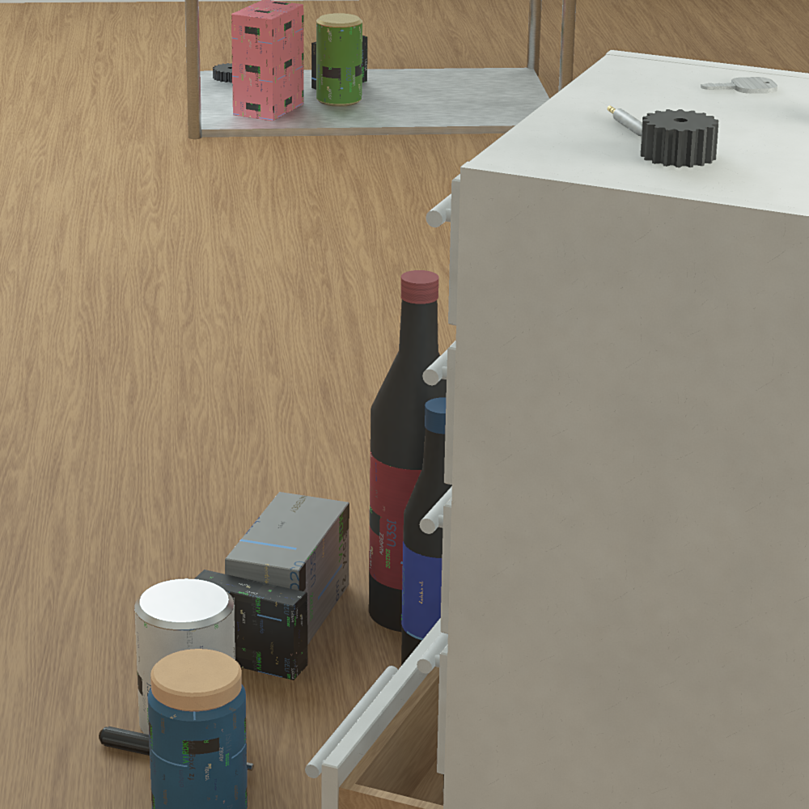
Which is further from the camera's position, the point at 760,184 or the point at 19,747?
the point at 19,747

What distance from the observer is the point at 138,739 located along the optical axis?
5.427ft

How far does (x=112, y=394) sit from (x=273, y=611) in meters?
0.588

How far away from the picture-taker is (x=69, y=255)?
2640 mm

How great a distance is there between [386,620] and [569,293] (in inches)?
25.36

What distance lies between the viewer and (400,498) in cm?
178.3

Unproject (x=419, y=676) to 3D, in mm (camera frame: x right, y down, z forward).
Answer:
(11, 196, 1590)

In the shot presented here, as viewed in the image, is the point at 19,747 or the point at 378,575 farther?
the point at 378,575

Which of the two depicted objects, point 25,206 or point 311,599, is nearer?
point 311,599

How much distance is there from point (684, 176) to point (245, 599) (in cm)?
64.8

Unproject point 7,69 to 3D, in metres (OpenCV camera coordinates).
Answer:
(-0.606, -0.511, 3.378)

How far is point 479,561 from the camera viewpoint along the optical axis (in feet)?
4.396

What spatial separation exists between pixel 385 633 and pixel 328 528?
99 mm

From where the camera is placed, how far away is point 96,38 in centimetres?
355.6

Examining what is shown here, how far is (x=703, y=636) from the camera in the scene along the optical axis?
1.299 m

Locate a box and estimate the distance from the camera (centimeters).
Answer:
(266,624), 174.9 centimeters

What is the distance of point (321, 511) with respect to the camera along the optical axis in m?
1.854

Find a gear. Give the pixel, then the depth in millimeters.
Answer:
(679, 137), 1245 millimeters

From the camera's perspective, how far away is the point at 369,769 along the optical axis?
1499 millimetres
